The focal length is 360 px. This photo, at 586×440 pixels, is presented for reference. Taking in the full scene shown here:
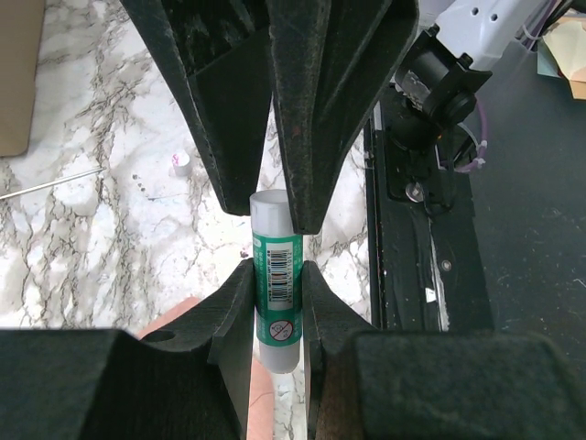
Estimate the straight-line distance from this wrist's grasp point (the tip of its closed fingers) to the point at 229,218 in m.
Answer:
0.265

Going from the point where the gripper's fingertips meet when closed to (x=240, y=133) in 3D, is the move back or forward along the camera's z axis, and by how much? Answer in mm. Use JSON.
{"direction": "back", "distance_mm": 27}

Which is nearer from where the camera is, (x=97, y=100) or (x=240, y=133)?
(x=240, y=133)

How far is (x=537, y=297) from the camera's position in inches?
16.35

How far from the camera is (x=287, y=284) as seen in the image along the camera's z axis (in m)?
0.114

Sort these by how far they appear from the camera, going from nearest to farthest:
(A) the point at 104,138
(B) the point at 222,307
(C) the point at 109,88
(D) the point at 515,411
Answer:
(D) the point at 515,411
(B) the point at 222,307
(A) the point at 104,138
(C) the point at 109,88

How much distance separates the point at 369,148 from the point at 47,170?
1.272 ft

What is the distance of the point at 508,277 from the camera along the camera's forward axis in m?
0.421

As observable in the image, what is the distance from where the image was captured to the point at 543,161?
512 millimetres

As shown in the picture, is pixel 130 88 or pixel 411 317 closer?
pixel 411 317

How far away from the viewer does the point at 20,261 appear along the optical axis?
350mm

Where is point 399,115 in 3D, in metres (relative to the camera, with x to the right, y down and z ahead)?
(0.133, -0.139, 0.459)

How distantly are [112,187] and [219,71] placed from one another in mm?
344

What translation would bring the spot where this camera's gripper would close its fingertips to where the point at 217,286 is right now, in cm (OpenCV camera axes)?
(-7.4, 4.5, 22.0)

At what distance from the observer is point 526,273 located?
42.7 centimetres

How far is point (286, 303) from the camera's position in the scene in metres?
0.097

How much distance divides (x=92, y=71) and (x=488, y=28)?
0.468 metres

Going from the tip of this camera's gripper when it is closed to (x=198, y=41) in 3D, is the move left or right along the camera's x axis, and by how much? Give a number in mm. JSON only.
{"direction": "left", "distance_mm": 20}

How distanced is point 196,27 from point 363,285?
1.097ft

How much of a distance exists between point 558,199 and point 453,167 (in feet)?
0.497

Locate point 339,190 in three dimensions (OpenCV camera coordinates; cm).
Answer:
(5.3, -4.2, 44.3)

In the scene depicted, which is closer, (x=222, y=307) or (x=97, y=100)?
(x=222, y=307)

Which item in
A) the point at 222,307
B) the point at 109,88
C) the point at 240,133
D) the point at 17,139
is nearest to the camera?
the point at 222,307

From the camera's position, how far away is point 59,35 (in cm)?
48.9

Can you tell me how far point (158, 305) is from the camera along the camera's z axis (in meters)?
0.351

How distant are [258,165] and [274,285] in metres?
0.047

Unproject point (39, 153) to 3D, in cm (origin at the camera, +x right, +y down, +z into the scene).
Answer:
(-29.3, -8.1, 40.5)
